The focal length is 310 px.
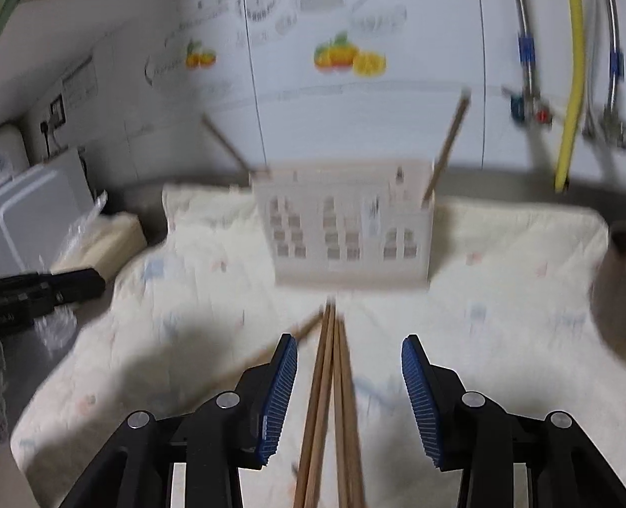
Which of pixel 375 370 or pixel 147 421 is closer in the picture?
pixel 147 421

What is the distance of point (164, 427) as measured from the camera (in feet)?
0.229

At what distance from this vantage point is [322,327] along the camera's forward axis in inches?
12.28

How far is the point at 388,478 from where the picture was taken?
0.566ft

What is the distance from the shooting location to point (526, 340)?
24.7 centimetres

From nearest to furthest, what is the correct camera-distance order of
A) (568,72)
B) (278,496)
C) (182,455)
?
(182,455)
(278,496)
(568,72)

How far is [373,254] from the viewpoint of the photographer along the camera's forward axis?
329mm

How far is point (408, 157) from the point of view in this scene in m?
0.409

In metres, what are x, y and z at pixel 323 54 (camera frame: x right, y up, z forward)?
(0.007, 0.278, 0.364)

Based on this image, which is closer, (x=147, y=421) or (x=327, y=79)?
(x=147, y=421)

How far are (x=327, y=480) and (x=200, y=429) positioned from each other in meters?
0.169

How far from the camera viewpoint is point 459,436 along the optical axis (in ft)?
0.200

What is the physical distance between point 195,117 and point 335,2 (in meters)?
0.299

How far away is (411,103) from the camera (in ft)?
1.202

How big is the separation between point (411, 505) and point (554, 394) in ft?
0.525

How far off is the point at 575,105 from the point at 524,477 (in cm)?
43.1

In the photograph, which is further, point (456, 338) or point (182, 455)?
point (456, 338)

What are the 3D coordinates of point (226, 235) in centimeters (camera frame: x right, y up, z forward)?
(-14.6, 3.1, 50.7)

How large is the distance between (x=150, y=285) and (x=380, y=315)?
1.135 ft

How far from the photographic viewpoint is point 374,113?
0.391 m

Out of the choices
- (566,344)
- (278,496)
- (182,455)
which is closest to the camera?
(182,455)

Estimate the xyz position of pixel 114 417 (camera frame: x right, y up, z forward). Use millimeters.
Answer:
(-212, -164, 238)

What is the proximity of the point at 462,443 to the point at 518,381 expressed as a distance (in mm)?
221
